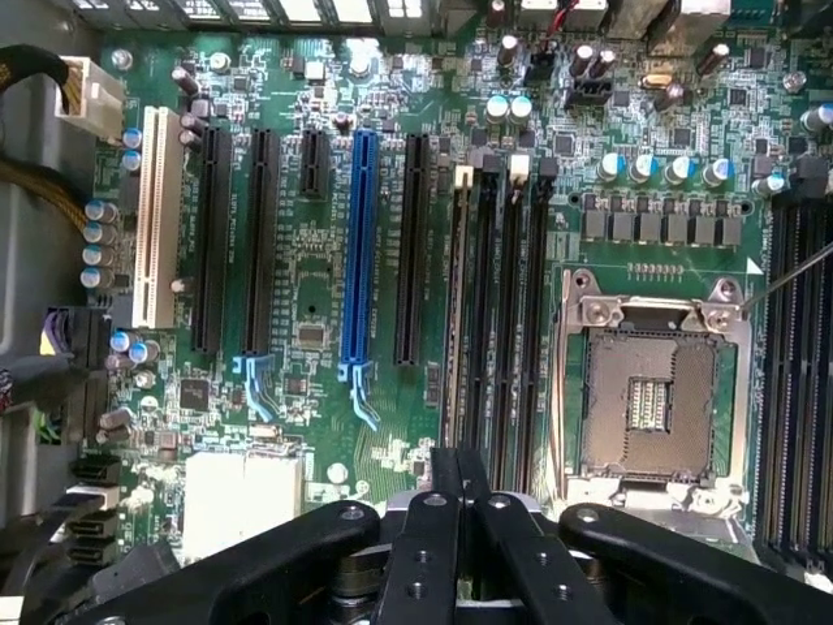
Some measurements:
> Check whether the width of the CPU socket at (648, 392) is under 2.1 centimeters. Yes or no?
no
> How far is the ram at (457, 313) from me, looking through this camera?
Roughly 20.3 centimeters from the viewpoint.
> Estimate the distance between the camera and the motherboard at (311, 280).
Maybe 20.8 centimeters.
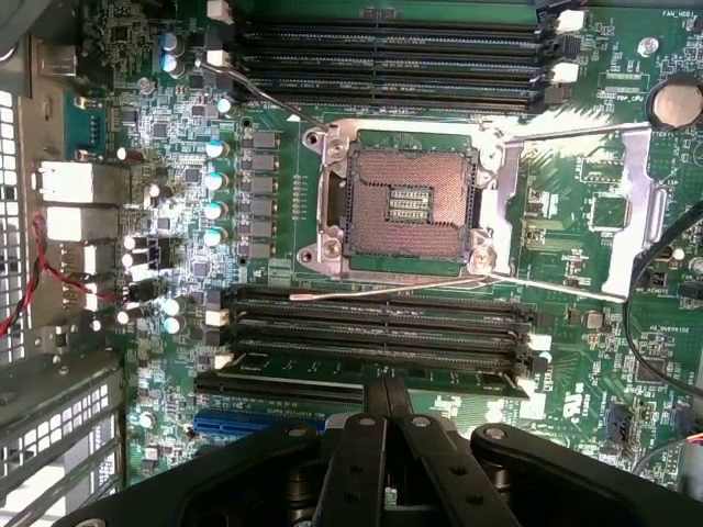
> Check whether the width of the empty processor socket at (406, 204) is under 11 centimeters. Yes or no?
yes
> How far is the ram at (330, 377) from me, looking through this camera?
Roughly 19.1 centimeters from the viewpoint.
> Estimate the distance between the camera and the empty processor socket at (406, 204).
Maybe 20.3 centimeters.
